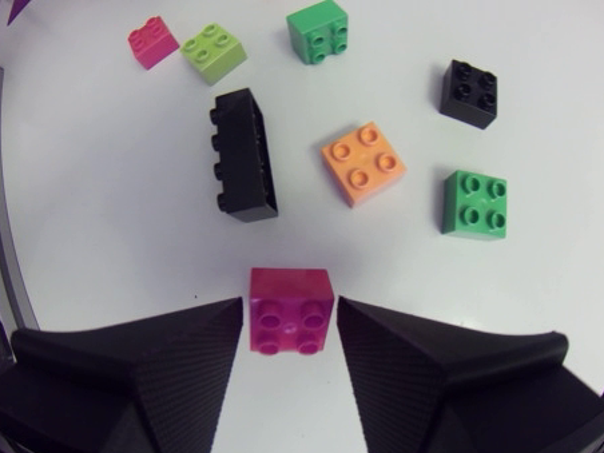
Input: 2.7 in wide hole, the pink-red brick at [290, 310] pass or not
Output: Yes
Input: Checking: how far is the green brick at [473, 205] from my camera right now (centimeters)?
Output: 13.3 cm
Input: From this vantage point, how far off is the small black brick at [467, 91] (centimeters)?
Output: 14.0 cm
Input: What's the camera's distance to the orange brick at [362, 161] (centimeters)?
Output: 14.2 cm
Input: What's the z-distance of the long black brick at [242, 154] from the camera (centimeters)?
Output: 13.8 cm
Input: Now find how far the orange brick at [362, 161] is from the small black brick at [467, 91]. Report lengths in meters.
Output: 0.078 m
